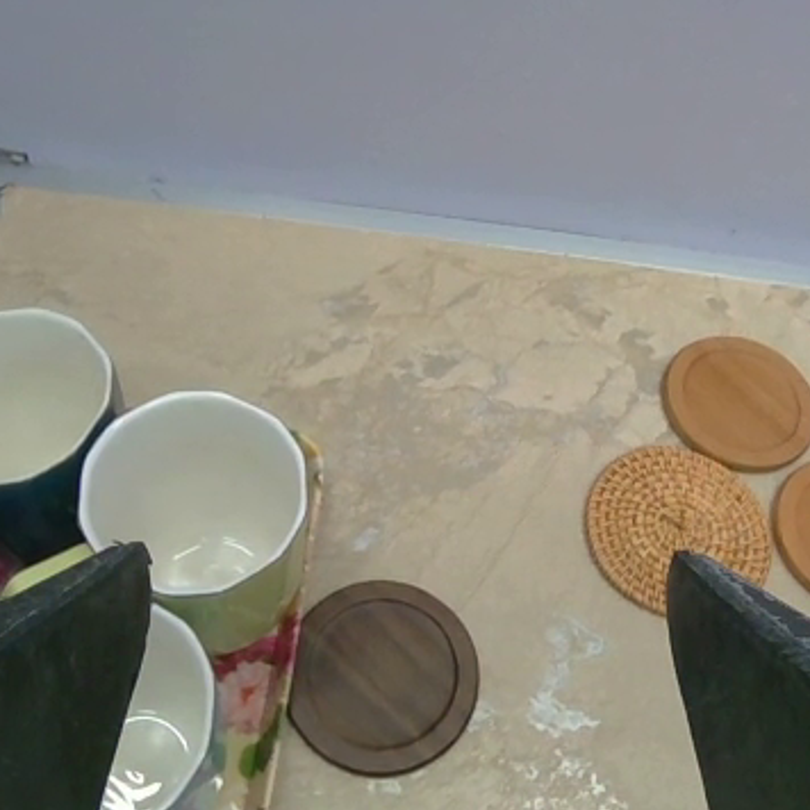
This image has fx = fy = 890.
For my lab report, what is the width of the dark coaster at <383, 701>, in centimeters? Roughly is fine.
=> The dark coaster at <383, 701>: about 8 cm.
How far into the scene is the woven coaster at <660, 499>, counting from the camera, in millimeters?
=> Roughly 472 mm from the viewpoint.
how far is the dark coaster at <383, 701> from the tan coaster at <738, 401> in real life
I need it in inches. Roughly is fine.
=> 10 in or so.
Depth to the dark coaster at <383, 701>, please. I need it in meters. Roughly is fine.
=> Depth: 0.40 m.
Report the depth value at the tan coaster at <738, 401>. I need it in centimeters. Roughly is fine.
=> Around 51 cm.
